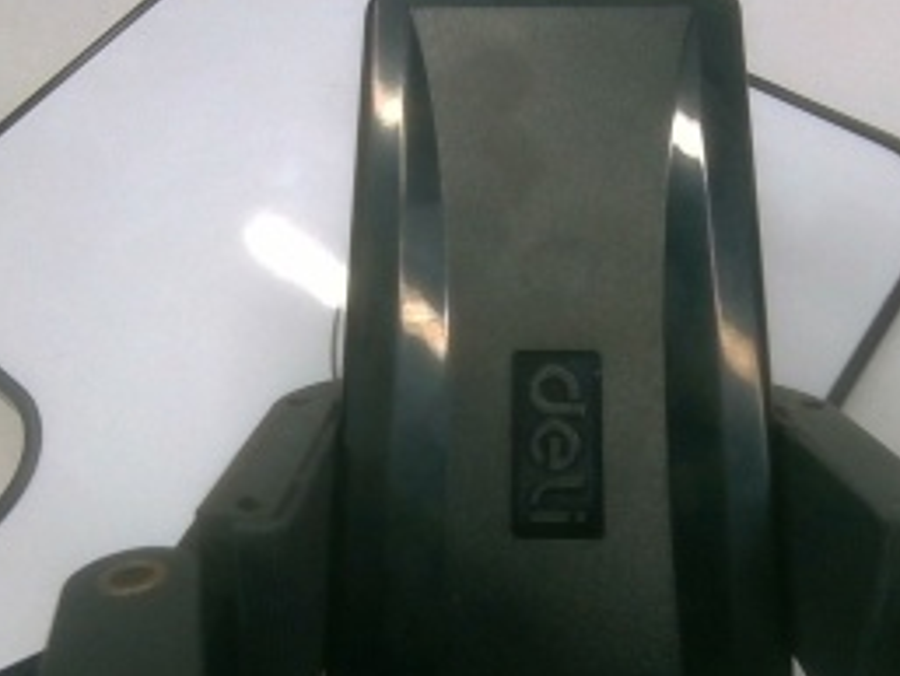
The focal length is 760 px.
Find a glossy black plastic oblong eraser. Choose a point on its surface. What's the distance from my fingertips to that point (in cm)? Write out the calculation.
Where the fingertips would meet: pixel (535, 425), depth ≈ 11.2 cm
Glossy black plastic oblong eraser: pixel (562, 663), depth ≈ 7.2 cm
Forward = object depth - fingertip depth = 7.2 - 11.2 = -4.0 cm
Right of the fingertips ≈ -0.1 cm
Down from the fingertips ≈ 2.0 cm
Distance = sqrt(forward^2 + right^2 + down^2) = sqrt((-4.0)^2 + (-0.1)^2 + 2.0^2) = 4.5 cm
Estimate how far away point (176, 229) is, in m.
0.179
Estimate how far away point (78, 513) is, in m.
0.152
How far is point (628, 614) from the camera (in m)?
0.072
